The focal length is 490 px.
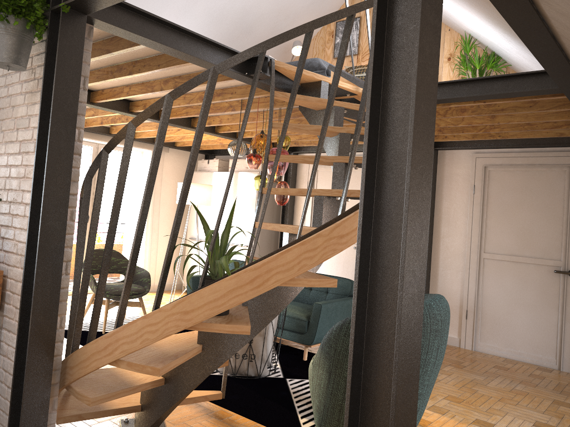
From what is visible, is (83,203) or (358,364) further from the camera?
(83,203)

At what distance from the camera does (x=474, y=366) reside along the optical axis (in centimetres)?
504

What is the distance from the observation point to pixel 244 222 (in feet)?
24.3

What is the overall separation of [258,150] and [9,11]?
2.50 metres

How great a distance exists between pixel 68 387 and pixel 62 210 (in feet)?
3.07

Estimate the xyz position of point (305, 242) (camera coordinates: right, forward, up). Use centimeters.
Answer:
(9, 227, -23)

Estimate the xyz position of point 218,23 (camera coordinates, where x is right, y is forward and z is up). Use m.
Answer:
(-0.88, 6.49, 2.23)

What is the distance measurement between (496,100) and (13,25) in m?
3.26

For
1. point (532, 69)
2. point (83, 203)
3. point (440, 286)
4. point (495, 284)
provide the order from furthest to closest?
point (440, 286) → point (495, 284) → point (532, 69) → point (83, 203)

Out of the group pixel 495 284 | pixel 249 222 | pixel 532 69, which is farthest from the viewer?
pixel 249 222

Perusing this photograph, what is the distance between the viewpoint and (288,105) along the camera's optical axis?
236cm

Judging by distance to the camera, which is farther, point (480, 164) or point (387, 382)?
point (480, 164)

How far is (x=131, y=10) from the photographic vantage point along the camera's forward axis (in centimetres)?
281

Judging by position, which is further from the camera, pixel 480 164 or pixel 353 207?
pixel 480 164

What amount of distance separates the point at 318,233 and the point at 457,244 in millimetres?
4150

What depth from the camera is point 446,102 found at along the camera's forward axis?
381cm

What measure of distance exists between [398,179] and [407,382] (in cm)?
51

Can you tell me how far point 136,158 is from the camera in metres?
7.62

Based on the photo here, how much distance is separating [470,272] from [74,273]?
4525 mm

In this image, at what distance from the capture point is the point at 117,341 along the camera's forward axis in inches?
91.1

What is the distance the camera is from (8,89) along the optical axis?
3022 millimetres

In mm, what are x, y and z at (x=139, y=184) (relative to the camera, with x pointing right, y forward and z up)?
(-2259, 7682, 129)

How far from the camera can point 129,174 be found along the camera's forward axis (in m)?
7.83
